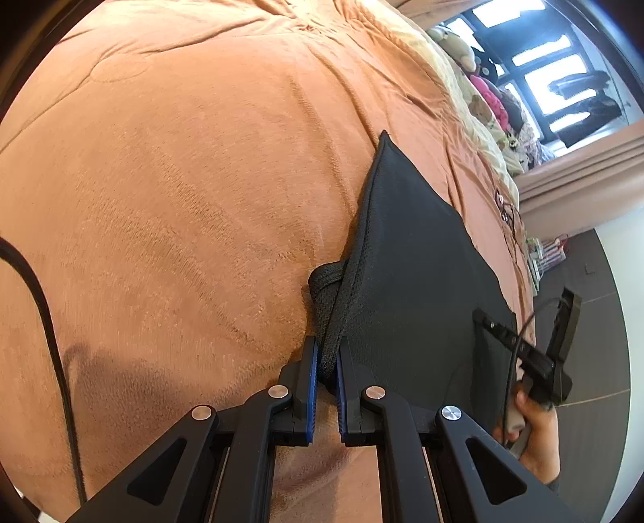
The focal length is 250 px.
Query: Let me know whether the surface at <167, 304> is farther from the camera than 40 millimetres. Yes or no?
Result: yes
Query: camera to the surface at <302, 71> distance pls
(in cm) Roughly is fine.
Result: 21 centimetres or so.
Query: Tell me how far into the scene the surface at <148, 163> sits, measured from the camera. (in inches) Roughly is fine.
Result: Estimated at 4 inches.
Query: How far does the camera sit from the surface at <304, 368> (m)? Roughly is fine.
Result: It's about 0.09 metres away.
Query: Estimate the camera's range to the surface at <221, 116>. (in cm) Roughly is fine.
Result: 13 centimetres, roughly.
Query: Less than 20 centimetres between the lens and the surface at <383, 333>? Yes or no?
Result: yes
